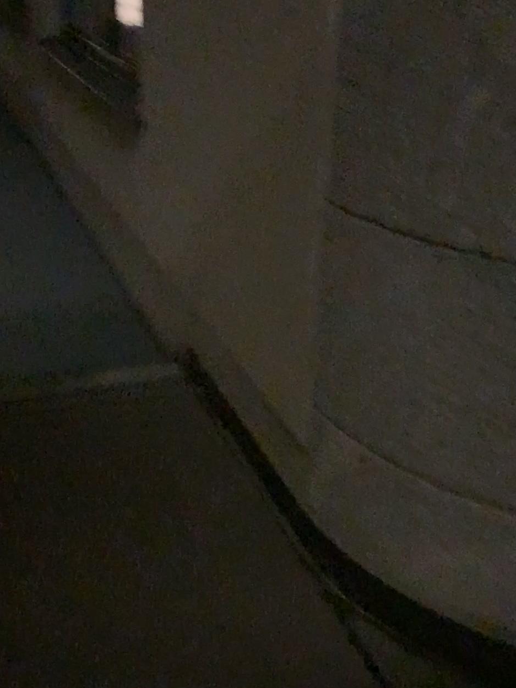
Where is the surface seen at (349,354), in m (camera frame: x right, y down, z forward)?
(0.20, 0.02, 1.93)

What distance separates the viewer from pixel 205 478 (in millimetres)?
2602

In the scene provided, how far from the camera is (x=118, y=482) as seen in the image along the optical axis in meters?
2.57

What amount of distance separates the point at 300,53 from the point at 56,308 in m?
2.07

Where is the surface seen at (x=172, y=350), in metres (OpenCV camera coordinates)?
(-0.32, 0.02, 3.30)

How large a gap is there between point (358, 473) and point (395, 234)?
58cm

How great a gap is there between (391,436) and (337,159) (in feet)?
1.96

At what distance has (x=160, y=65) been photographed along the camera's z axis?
3.06 meters

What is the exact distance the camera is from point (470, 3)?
1.49 m

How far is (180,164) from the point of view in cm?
291

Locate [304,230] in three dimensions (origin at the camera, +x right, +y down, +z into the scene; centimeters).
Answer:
(11, -26, 201)

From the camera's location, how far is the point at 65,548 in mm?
2295

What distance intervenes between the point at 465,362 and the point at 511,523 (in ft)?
1.14

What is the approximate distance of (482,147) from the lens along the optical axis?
1.54 m

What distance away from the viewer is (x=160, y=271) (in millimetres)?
3355

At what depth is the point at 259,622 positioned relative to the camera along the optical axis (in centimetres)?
206

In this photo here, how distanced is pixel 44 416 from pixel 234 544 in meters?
0.91
